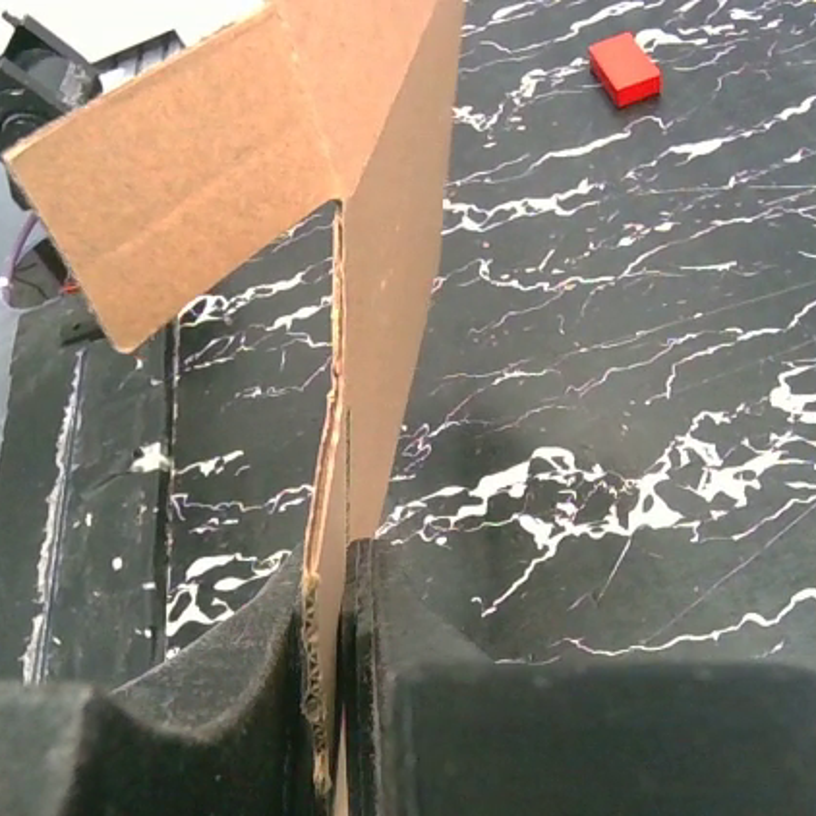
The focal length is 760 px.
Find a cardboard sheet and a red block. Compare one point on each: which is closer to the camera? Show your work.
Cardboard sheet: at (258, 107), depth ~ 9.5 cm
Red block: at (623, 66), depth ~ 49.2 cm
Depths: 9.5 < 49.2
Closer: cardboard sheet
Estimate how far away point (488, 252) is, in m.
0.455
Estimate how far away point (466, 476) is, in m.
0.375
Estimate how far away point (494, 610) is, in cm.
33.4
